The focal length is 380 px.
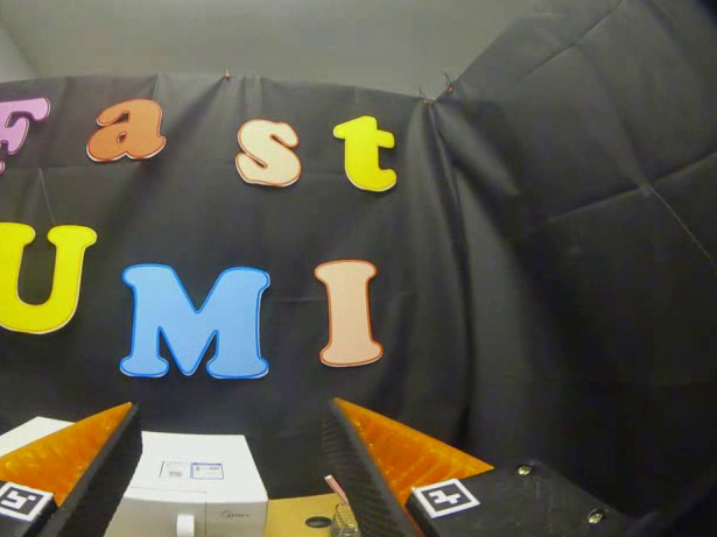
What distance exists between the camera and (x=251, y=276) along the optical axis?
2.774 ft

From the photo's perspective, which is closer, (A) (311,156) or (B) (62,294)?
(B) (62,294)

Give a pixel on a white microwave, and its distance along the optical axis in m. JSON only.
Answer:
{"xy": [188, 510], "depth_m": 0.313}

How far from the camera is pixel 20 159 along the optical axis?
0.697 meters

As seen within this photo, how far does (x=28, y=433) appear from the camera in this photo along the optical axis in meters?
0.379

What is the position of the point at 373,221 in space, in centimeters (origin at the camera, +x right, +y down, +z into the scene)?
(4.3, -13.8, 100.5)

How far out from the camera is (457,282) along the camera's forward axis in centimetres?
93.4

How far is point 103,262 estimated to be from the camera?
72.8 centimetres

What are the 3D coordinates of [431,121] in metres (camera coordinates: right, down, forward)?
(0.270, -0.531, 1.156)

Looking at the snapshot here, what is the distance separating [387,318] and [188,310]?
47.1 cm

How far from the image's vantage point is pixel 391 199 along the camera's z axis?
104.8 cm

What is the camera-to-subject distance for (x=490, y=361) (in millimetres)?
795

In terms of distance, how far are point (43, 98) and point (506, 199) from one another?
1359 millimetres

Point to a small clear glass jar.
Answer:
(345, 528)

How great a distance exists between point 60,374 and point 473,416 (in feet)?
3.071

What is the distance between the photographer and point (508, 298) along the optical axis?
2.642 feet

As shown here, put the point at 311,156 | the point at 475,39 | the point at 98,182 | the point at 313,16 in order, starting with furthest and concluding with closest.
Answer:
the point at 475,39 → the point at 313,16 → the point at 311,156 → the point at 98,182

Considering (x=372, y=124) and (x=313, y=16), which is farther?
(x=313, y=16)

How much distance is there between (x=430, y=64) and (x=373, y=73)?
42.4cm
